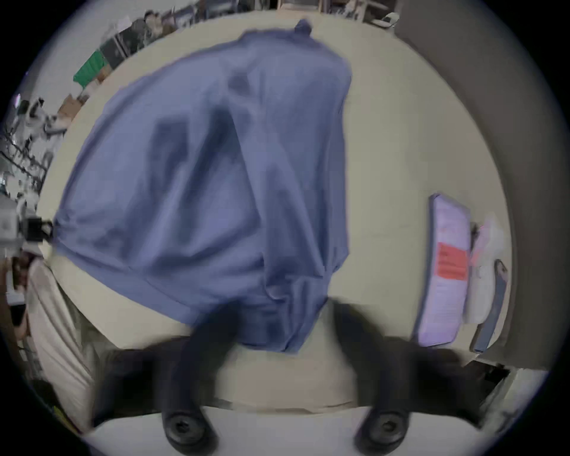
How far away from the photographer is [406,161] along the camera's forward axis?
0.161 m

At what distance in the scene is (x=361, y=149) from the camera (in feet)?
0.534

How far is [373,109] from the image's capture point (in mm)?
168

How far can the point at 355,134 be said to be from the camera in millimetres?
165

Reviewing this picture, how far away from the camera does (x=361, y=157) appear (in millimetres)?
162

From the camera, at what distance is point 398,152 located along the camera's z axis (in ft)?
0.531

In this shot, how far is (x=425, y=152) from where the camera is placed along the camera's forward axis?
0.526 feet
